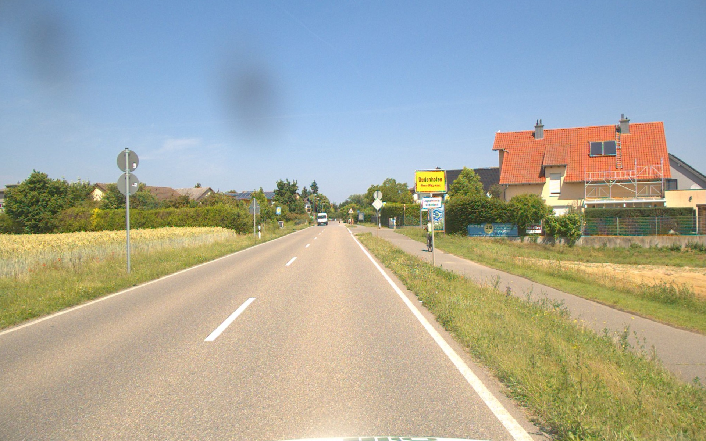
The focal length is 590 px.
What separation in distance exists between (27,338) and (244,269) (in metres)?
10.6

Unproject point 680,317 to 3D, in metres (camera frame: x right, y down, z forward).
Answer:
(6.22, 1.84, 11.46)

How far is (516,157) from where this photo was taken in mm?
57730

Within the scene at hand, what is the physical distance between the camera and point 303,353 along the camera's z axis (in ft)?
22.3

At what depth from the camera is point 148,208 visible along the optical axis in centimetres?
6175

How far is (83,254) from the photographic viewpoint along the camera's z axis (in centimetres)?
1825

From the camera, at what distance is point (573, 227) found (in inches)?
1734

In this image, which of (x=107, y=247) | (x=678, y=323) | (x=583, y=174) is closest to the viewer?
(x=678, y=323)

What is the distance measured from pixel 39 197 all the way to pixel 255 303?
63099 mm

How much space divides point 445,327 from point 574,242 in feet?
124

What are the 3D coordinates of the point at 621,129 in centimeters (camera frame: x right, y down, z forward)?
(2474, -790, 5601)

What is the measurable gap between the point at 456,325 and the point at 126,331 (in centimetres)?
469

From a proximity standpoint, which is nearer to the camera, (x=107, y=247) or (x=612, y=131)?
(x=107, y=247)

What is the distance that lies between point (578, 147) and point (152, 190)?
52173mm

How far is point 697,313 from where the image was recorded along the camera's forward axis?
12.0 m

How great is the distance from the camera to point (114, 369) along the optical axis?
6.21 meters

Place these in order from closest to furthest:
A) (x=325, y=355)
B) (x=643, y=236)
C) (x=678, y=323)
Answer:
(x=325, y=355)
(x=678, y=323)
(x=643, y=236)

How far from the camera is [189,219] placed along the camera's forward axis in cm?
5723

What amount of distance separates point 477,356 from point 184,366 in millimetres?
3200

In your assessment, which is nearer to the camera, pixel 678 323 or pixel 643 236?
pixel 678 323

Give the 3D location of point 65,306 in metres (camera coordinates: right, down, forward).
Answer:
(-5.39, 1.57, 10.91)

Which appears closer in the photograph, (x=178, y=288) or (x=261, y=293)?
(x=261, y=293)

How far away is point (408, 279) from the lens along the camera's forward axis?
14275 mm
